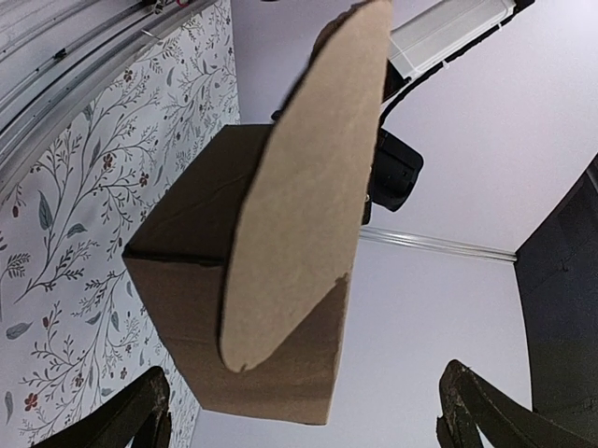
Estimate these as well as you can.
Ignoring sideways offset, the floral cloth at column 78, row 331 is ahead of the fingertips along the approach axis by 4.9 inches.
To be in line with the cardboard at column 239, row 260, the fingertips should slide 0.3 inches to the left.
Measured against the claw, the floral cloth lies left.
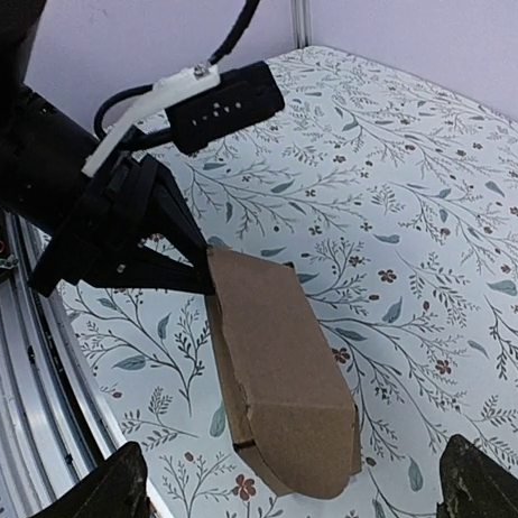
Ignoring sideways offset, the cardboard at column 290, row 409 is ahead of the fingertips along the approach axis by 2.0 inches.
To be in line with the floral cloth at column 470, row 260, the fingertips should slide 7.4 inches to the right.
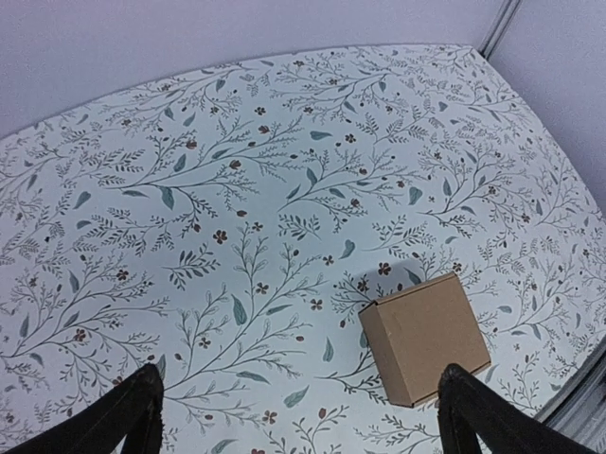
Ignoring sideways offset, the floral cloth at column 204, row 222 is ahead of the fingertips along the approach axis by 11.1 inches.
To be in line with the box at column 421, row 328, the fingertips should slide 4.6 inches to the right.
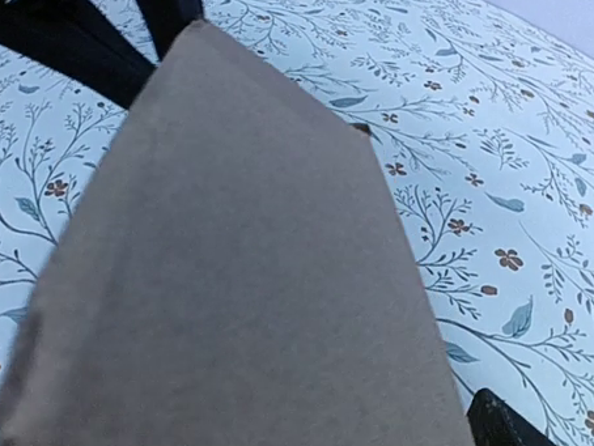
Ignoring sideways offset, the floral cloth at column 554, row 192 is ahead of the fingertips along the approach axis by 7.5 inches.
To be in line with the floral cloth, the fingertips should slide 7.0 inches to the right.
